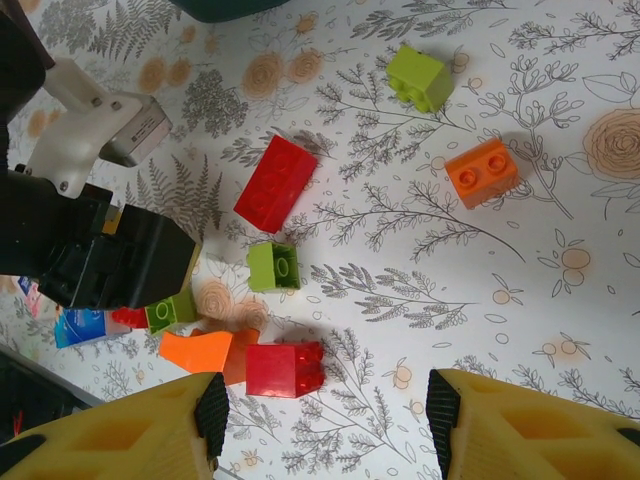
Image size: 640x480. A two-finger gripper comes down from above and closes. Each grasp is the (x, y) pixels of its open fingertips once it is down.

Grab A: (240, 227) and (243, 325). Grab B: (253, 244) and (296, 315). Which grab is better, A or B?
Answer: B

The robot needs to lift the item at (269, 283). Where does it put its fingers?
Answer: [[276, 220], [280, 323]]

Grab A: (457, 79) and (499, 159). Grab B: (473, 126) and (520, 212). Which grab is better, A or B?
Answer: B

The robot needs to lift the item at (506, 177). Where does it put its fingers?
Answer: [[438, 197], [528, 151]]

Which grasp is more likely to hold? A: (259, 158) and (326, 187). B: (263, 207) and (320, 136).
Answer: A

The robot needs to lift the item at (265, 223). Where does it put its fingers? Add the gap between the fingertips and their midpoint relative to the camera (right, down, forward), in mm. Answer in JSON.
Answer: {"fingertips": [[247, 232], [310, 136]], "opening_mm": 87, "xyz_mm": [-34, -41, 295]}

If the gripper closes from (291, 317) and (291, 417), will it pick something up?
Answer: Yes

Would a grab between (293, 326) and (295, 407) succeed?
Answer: Yes

